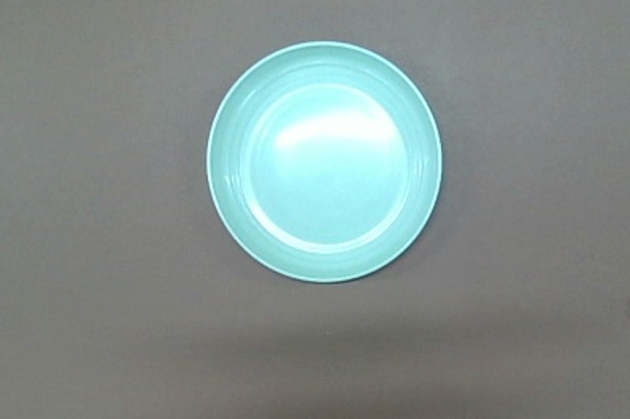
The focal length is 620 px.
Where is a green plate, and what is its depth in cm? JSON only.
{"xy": [324, 153], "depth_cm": 53.3}
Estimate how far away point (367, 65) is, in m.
0.51
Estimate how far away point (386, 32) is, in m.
0.52
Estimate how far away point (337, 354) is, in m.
0.57
